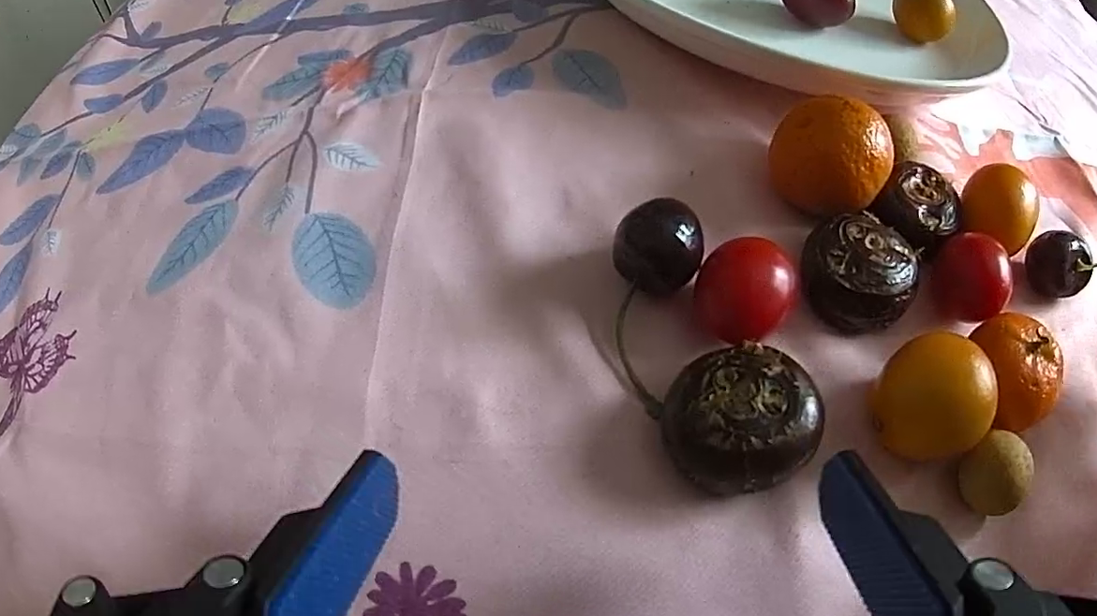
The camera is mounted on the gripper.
Operator: Any idea how wide the red tomato at 748,279 is? Answer in metres. Answer in a sentence.
Robot: For the red tomato at 748,279, the width is 0.027 metres.
Operator: Which of the dark wrinkled fruit at 744,414 and the red fruit at 972,271 is at the greater distance from the camera? Answer in a sentence.
Robot: Of the dark wrinkled fruit at 744,414 and the red fruit at 972,271, the camera is farther from the red fruit.
Operator: Of the dark brown round fruit at 915,202 and the red tomato at 748,279, which sits deeper in the scene? Answer in a sentence.
Robot: In this photo, of the dark brown round fruit at 915,202 and the red tomato at 748,279, the more distant one is the dark brown round fruit.
Operator: Looking at the dark wrinkled fruit at 744,414, how wide is it? Answer in metres. Answer in a sentence.
Robot: The true width of the dark wrinkled fruit at 744,414 is 0.041 metres.
Operator: Estimate the distance that separates the red tomato at 748,279 and the red fruit at 972,271. Answer in metres. Answer in a sentence.
Robot: The distance of the red tomato at 748,279 from the red fruit at 972,271 is about 0.081 metres.
